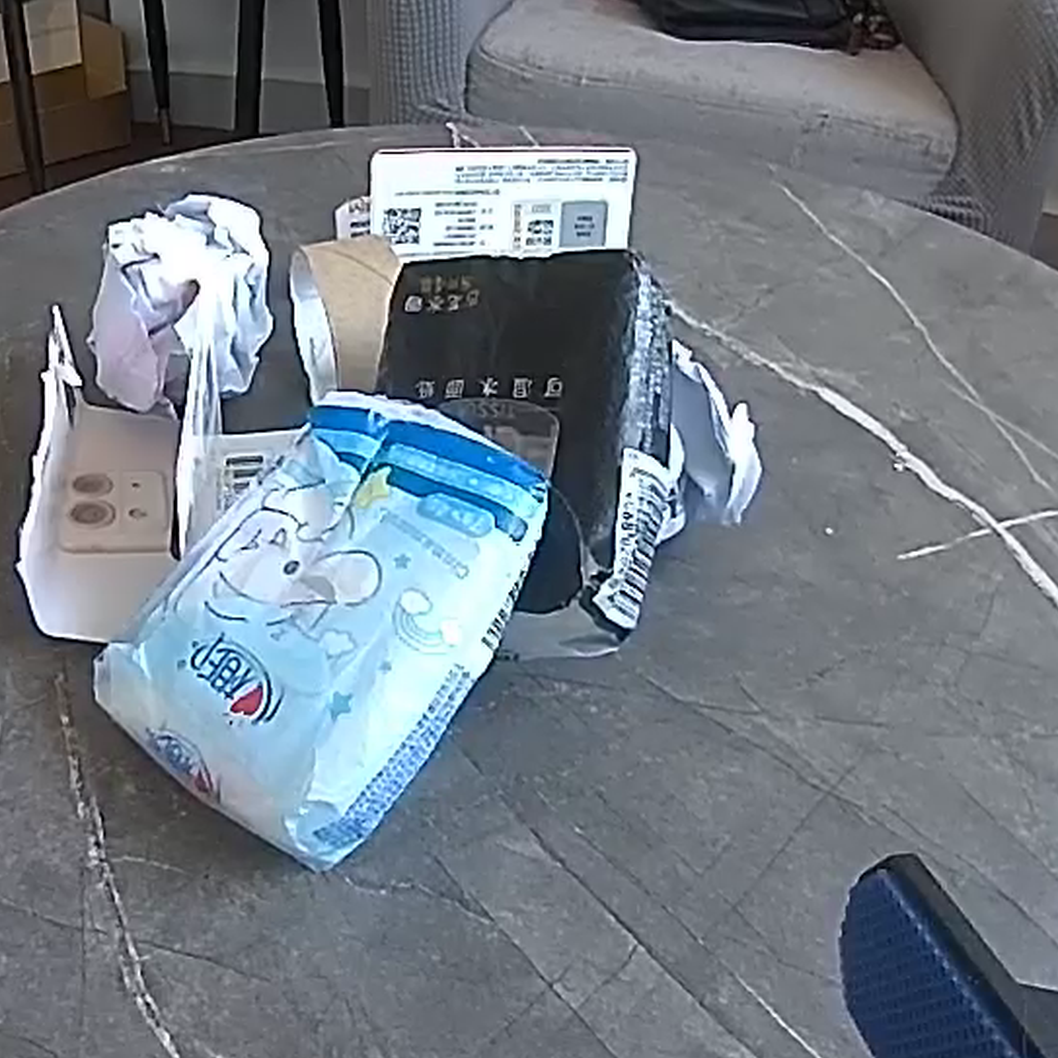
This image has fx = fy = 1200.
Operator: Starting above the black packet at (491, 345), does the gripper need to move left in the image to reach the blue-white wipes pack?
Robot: yes
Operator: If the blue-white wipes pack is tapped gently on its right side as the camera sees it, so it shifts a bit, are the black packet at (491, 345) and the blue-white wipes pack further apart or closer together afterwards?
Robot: further apart
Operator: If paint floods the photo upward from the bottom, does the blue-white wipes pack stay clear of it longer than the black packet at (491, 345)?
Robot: no
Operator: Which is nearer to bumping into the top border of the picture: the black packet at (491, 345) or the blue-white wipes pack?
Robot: the black packet
